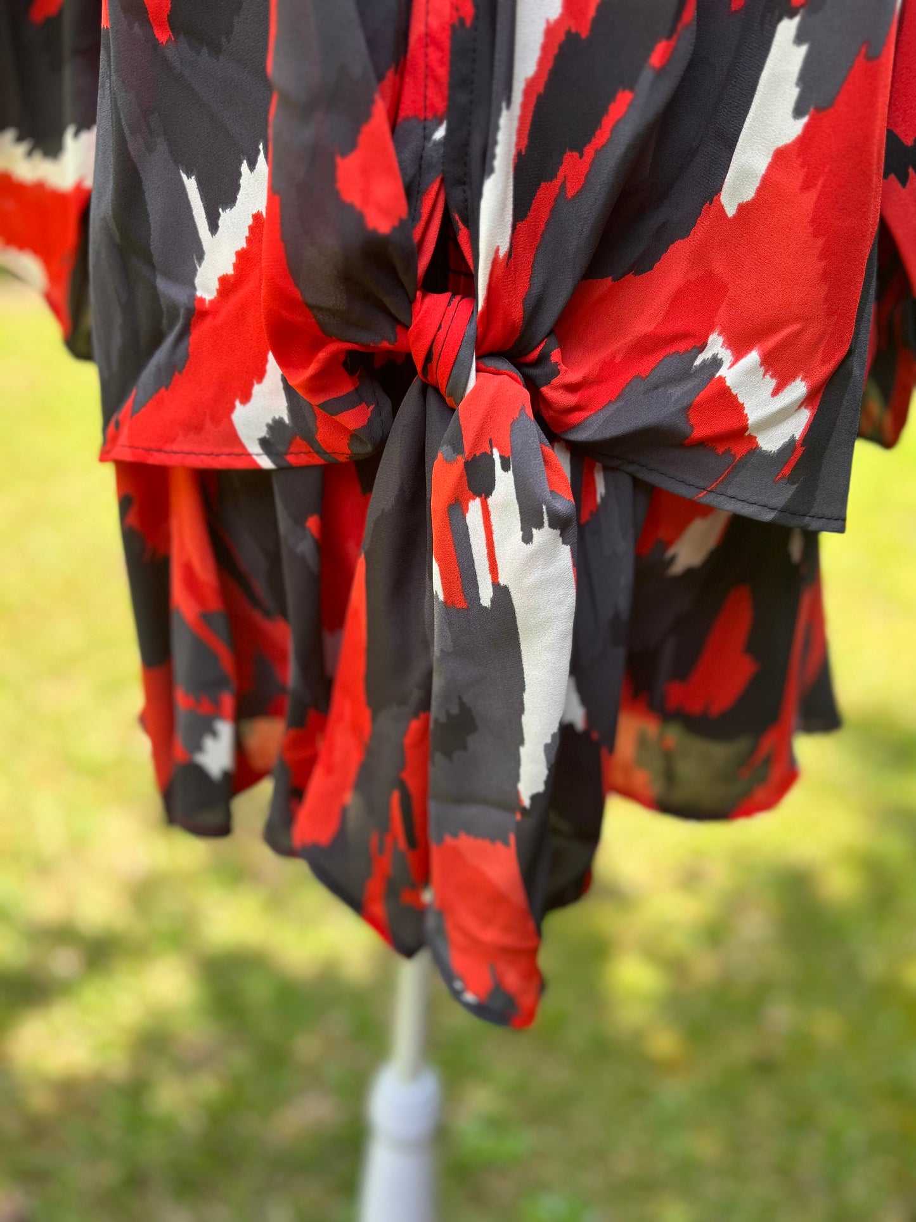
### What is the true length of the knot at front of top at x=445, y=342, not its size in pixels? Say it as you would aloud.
six centimetres

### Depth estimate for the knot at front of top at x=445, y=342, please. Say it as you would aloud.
ninety-three centimetres

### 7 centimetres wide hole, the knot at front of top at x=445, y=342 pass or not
yes

